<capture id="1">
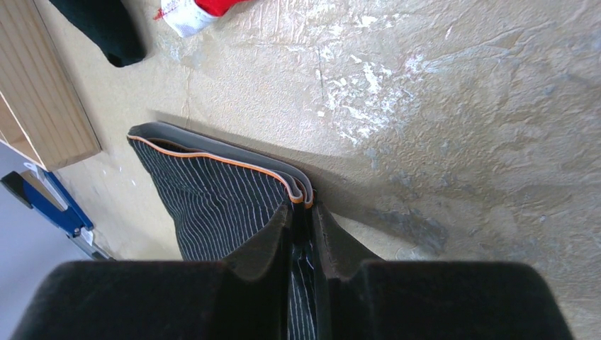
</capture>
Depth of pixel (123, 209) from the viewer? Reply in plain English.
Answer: It's about 370 mm away.
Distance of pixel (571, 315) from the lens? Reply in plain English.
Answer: The depth is 106 mm.
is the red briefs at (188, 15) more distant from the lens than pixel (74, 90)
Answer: No.
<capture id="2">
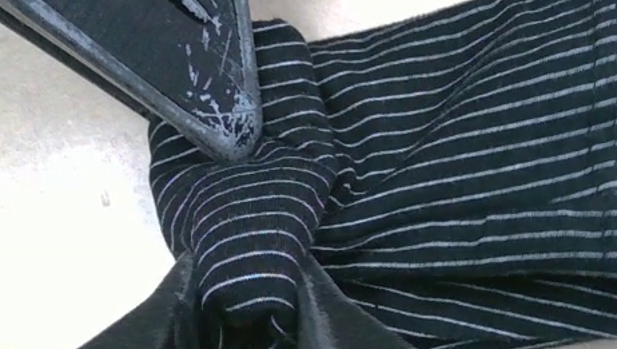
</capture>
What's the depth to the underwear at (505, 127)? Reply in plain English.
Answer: Approximately 153 mm.
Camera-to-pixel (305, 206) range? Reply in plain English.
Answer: The camera is 138 mm from pixel (305, 206).
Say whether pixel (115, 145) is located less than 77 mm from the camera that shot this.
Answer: No.
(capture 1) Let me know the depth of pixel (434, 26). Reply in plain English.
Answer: I'd say 90 mm.
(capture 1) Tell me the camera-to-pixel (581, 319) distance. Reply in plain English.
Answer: Roughly 104 mm.
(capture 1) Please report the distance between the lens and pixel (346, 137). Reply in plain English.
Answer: About 127 mm from the camera.
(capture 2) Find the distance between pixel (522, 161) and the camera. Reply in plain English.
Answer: It's about 151 mm away.
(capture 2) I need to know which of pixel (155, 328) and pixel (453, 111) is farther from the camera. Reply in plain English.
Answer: The more distant is pixel (453, 111).
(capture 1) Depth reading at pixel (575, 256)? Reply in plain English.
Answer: Looks like 96 mm.
